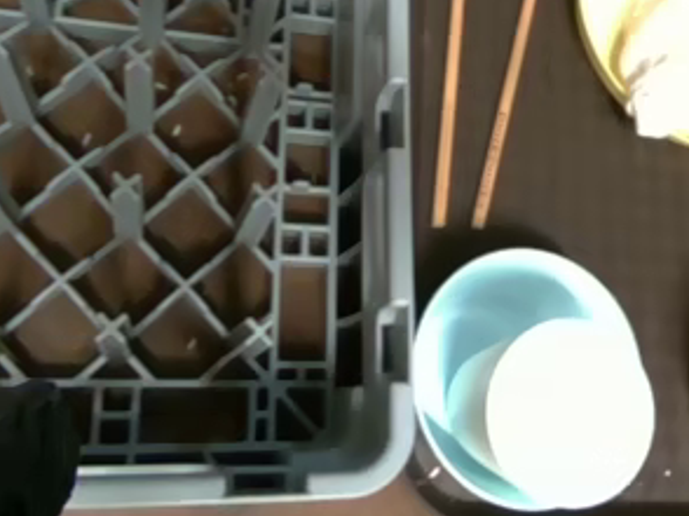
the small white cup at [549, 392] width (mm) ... 82
